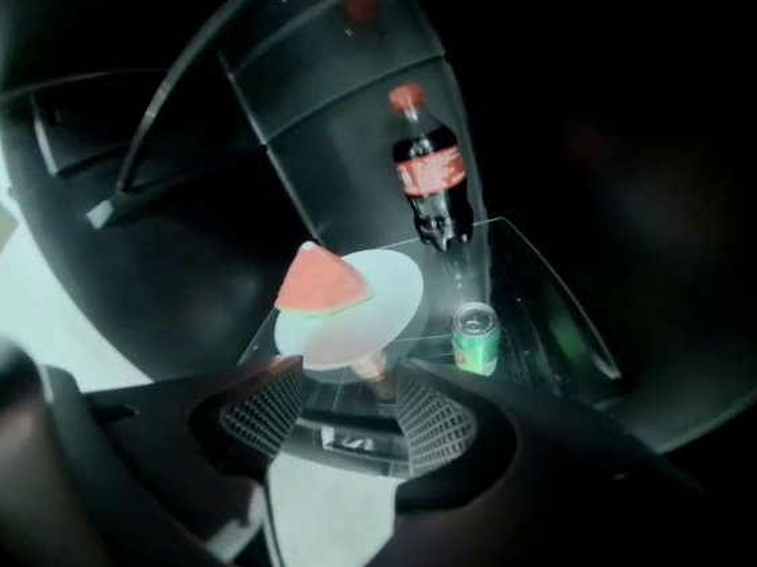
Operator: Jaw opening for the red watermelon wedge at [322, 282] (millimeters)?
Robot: About 70 millimeters.
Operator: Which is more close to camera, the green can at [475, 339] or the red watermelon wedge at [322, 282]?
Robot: It looks like the red watermelon wedge is nearer.
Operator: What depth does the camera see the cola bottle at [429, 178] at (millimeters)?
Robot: Its depth is about 162 millimeters.
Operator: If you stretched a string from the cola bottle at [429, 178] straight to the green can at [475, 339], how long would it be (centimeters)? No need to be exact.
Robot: It's about 19 centimeters.
